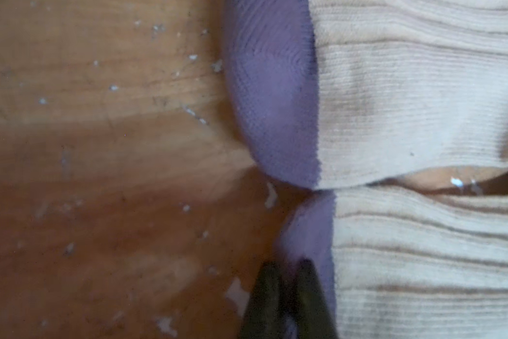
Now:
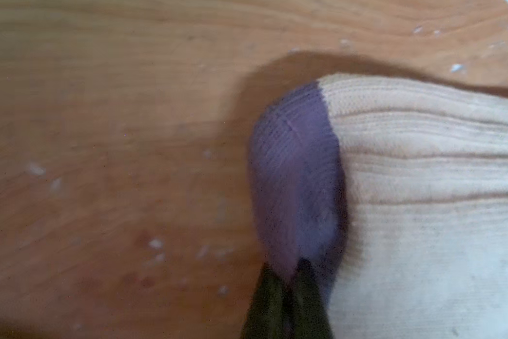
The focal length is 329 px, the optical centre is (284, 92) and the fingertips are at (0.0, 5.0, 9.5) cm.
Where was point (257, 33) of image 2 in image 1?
out of view
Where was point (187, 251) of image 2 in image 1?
[22, 212]
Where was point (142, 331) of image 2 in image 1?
out of view
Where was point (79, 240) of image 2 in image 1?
out of view
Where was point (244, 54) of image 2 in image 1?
out of view
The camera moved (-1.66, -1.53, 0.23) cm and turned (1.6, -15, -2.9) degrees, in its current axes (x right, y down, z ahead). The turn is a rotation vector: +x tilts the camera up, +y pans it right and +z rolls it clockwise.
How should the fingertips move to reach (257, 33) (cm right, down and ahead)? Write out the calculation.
Same point in image 1: out of view, so can't triangulate
Estimated depth ~ 10.7 cm
Right of the camera = (x - centre x) * depth / focal length = (257 - 284) * 10.7 / 329 = -0.9 cm
Down from the camera = (y - centre y) * depth / focal length = (33 - 92) * 10.7 / 329 = -1.9 cm
Offset = (right, down, depth) - fingertips = (-0.9, -1.9, 10.7) - (0.0, 5.0, 9.5) = (-0.9, -6.9, 1.2) cm
If I closed now, would that point be between the fingertips? no
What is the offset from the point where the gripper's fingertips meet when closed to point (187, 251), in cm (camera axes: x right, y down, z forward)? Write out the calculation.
Same point in image 1: (22, 212)
Lens distortion: small
With the camera's turn undone = (22, 212) rotated by (-1.6, 15, 2.9) degrees = (134, 194)
Shift in y = 194 - 251 = -57 px
Pixels from centre = 194 - 92 = 102 px
Depth = (focal length * move down - pixels from centre * move ahead) / shift = (329 * (-1.53) - 102 * 0.23) / (-57) = (-503.37 - 23.46) / (-57) = -526.83 / (-57) = 9.2 cm
Right of the camera ~ -2.7 cm
Down from the camera ~ 4.2 cm
Offset = (right, down, depth) - fingertips = (-2.7, 4.2, 9.2) - (0.0, 5.0, 9.5) = (-2.7, -0.8, -0.3) cm
If I closed now, would that point be between the fingertips? maybe
